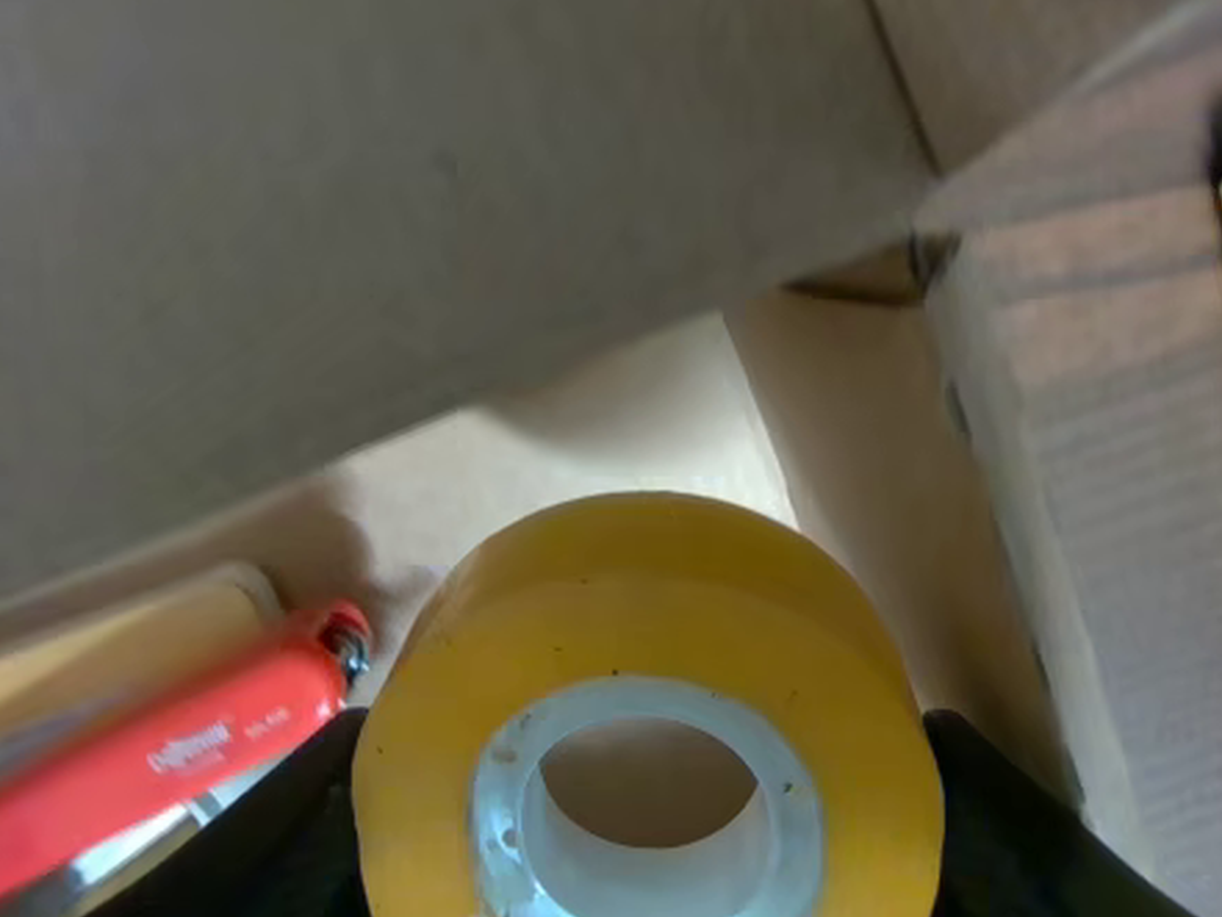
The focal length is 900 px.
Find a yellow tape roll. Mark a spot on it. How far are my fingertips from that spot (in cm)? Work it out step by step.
Where the fingertips would meet: at (632, 762), depth ~ 9.5 cm
Yellow tape roll: at (644, 608), depth ~ 7.5 cm
Ahead = object depth - fingertip depth = 7.5 - 9.5 = -2.0 cm
Right of the fingertips ~ 0.1 cm
Down from the fingertips ~ -2.0 cm
Straight-line distance = sqrt(ahead**2 + right**2 + down**2) = sqrt((-2.0)**2 + 0.1**2 + (-2.0)**2) = 2.8 cm
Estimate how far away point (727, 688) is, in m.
0.076
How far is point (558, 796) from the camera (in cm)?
9.1
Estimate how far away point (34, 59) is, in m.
0.142
